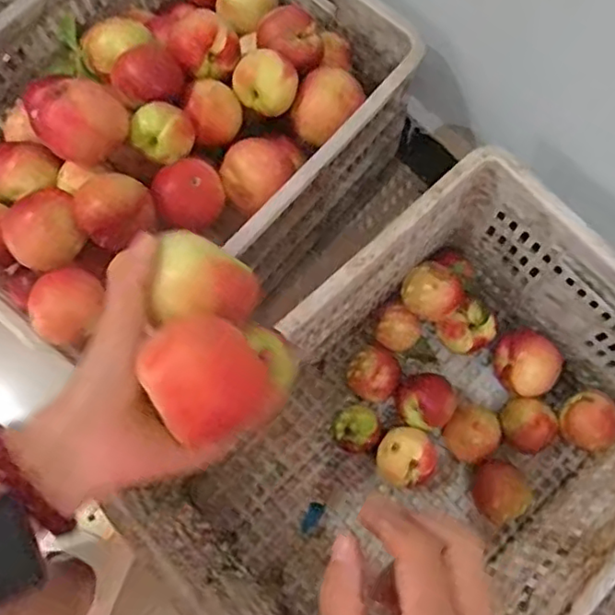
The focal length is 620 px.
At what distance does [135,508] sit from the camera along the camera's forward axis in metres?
0.539

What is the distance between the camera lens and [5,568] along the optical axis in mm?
263

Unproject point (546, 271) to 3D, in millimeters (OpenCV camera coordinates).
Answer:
(252, -39, 646)

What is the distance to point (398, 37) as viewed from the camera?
64.2cm

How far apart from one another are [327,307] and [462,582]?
317 mm

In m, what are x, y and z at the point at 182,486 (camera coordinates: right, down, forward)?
(-0.139, 0.201, 0.716)

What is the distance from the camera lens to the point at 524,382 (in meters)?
0.720

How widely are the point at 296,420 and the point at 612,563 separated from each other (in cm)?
38.4

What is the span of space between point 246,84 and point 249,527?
0.492m

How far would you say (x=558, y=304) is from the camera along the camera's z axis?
0.666 metres

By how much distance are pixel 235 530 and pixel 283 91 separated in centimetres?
49.0

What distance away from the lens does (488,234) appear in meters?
0.689

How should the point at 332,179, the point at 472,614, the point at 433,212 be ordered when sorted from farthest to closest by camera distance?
1. the point at 332,179
2. the point at 433,212
3. the point at 472,614

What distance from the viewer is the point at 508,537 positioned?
730mm

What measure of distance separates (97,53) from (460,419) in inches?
21.71

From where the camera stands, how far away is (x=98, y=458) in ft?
1.029

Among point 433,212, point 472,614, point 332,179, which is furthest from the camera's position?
point 332,179

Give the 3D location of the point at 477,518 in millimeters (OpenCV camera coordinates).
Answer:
(200, 248, 730)

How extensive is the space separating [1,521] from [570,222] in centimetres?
50.6

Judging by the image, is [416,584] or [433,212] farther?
[433,212]

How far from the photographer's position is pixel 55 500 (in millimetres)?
305

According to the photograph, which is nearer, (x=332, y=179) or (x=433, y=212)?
(x=433, y=212)

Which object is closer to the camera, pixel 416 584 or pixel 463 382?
pixel 416 584
